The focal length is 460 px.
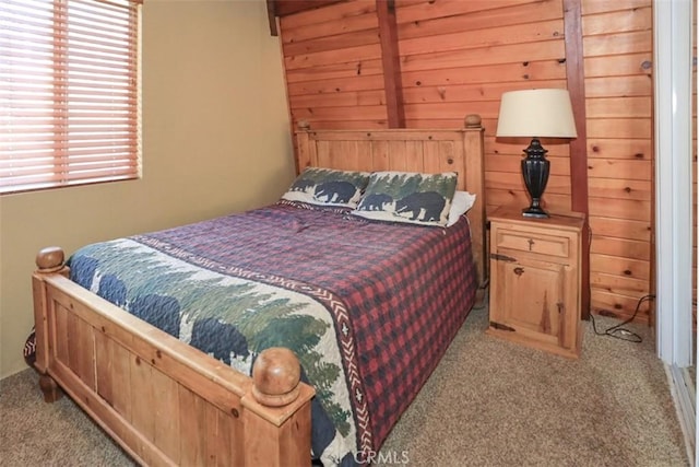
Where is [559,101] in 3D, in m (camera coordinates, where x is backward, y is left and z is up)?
(-2.24, -1.03, 0.65)

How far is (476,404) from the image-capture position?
196cm

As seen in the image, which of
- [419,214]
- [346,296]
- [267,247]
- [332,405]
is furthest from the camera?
[419,214]

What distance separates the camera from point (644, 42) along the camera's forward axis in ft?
7.26

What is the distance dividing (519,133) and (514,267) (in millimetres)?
713

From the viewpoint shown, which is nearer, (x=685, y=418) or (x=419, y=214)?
(x=685, y=418)

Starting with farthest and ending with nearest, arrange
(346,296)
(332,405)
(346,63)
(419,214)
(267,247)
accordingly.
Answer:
(346,63), (419,214), (267,247), (346,296), (332,405)

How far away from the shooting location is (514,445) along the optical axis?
5.58ft

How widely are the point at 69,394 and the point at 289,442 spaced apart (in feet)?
4.34

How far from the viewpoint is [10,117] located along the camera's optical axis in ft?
7.44

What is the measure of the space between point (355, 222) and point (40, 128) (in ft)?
5.73

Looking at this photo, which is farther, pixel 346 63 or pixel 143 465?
pixel 346 63

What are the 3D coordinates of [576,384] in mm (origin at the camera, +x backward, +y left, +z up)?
(-2082, -1037, -690)

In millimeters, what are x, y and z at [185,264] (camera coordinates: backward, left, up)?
(-1880, 679, -126)

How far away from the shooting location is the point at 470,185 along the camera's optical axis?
2.88 metres

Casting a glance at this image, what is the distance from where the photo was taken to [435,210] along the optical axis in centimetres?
257

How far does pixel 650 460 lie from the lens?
1588 mm

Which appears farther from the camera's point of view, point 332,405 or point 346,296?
point 346,296

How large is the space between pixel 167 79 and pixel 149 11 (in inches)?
15.4

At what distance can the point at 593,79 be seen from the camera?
239 centimetres

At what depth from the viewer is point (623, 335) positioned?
252 centimetres

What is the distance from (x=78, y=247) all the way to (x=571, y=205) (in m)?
2.85

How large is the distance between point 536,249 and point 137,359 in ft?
6.36
